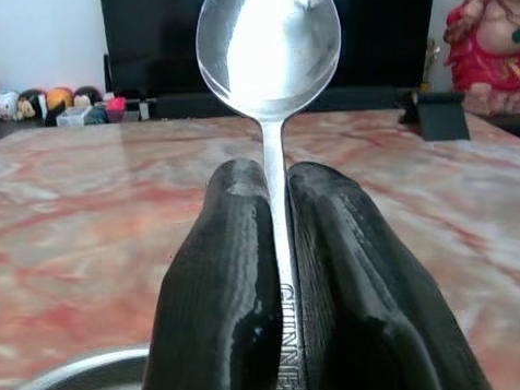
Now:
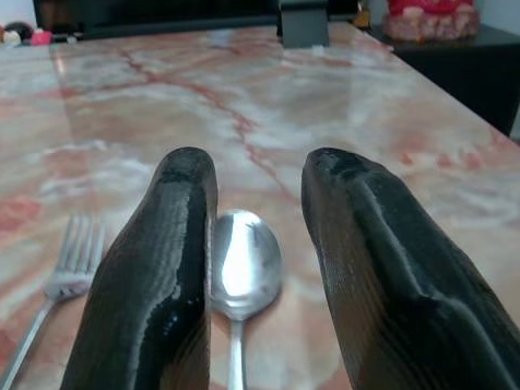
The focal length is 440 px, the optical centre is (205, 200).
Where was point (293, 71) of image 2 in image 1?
[459, 170]
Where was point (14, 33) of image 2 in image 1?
[85, 97]
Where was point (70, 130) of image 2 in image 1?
hidden
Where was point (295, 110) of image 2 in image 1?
[509, 223]
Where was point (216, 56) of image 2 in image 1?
[359, 146]
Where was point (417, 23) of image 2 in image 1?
[487, 98]
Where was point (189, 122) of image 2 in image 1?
[406, 233]
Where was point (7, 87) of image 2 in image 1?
[163, 175]
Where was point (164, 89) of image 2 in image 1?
hidden
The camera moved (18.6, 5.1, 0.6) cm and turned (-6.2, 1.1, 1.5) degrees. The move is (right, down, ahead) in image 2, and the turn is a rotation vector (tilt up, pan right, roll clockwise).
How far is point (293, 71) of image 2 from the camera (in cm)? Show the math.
Match in image 1: (459, 170)
Lens distortion: small
Without the rotation = (459, 170) rotated by (6.2, -1.1, -1.5) degrees = (450, 116)
Disparity in x = 450 − 293 = 157 px
Pixels from centre = 450 − 205 = 245 px
Depth = (focal length × move right − pixels from centre × move ahead) / disparity = (440 × 18.6 − 245 × 0.6) / 157 = (8184 − 147) / 157 = 8037 / 157 = 51.2 cm
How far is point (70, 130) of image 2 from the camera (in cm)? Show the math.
Match in image 1: hidden, so can't triangulate
Depth ≈ 40.1 cm
